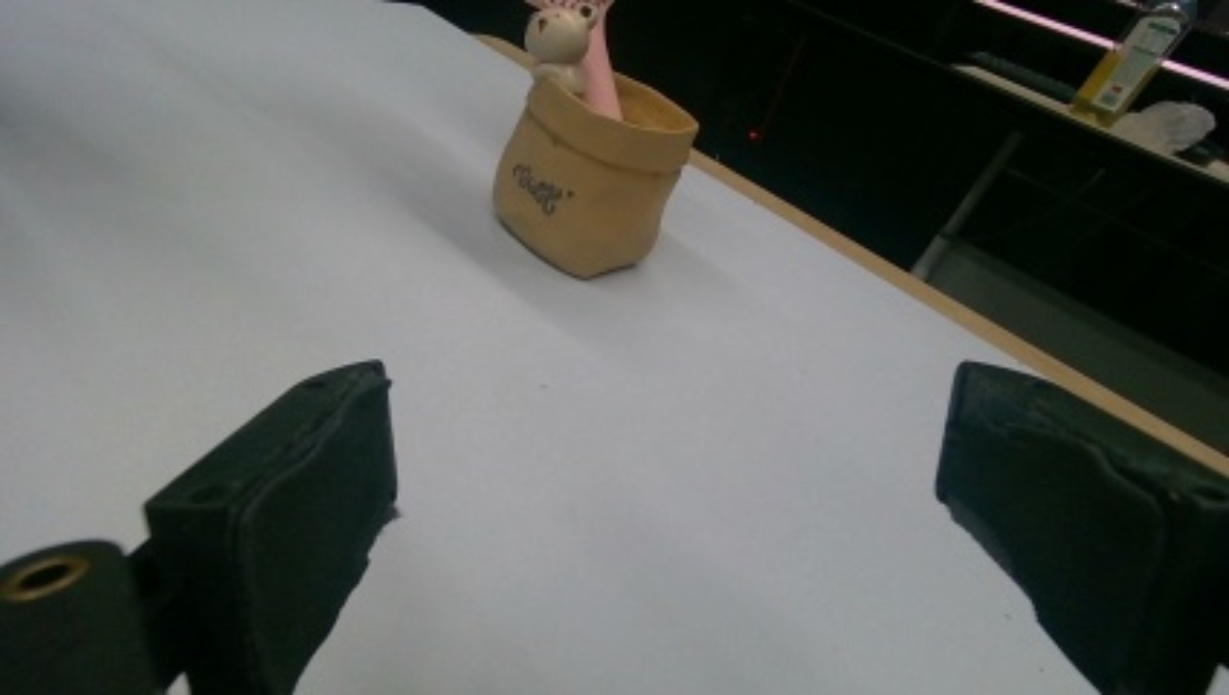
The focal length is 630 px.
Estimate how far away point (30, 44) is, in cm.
31.4
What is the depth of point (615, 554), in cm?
18.4
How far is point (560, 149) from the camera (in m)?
0.27
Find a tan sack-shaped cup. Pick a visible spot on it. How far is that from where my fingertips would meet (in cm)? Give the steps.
Where the fingertips would meet: pixel (663, 383), depth ≈ 11.2 cm
Tan sack-shaped cup: pixel (589, 166), depth ≈ 26.7 cm
Ahead = object depth - fingertip depth = 26.7 - 11.2 = 15.5 cm
Right of the fingertips ≈ -1.9 cm
Down from the fingertips ≈ -8.3 cm
Distance = √(ahead² + right² + down²) = √(15.5² + (-1.9)² + (-8.3)²) = 17.7 cm
